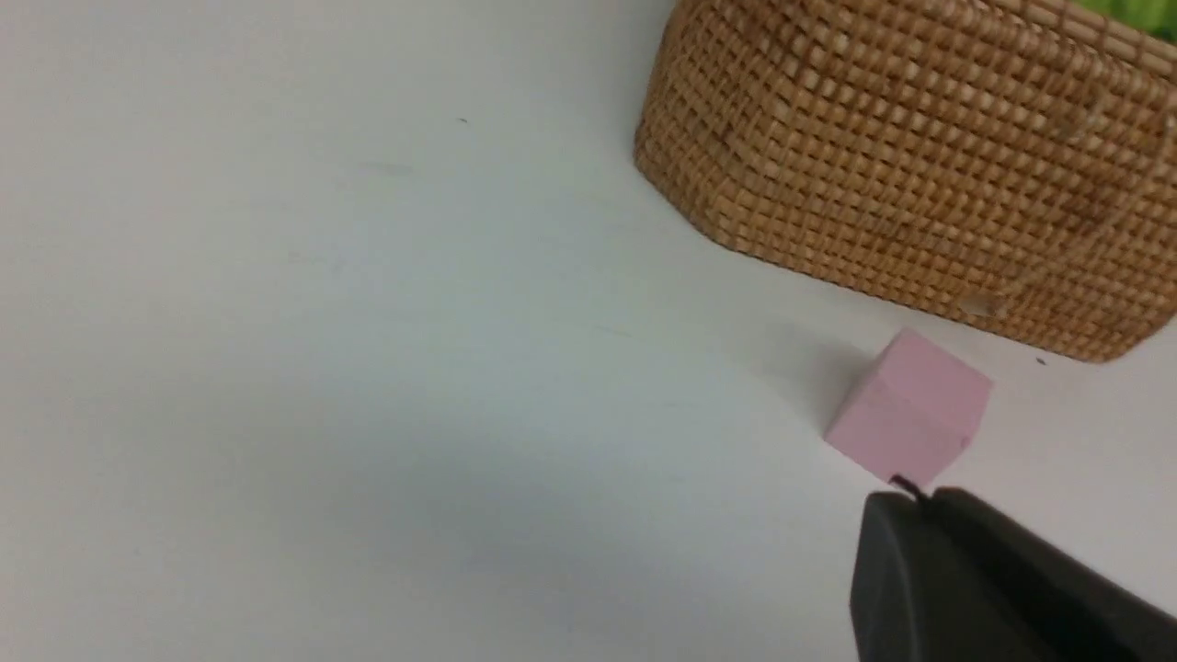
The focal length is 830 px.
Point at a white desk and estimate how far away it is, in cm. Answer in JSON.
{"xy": [367, 367], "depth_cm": 24.1}
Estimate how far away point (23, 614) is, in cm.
17.1
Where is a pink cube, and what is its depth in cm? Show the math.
Position in the image: (909, 409)
Opposite edges: (873, 473), (951, 355)
Size in the image = sqrt((951 - 873)**2 + (473 - 355)**2) = 141 px
Physical size ~ 4.6 cm
Distance from the camera = focal length * physical size / size in the image = 830 * 4.6 / 141 = 27.1 cm
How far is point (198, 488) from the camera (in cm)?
20.1
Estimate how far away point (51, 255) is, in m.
0.23
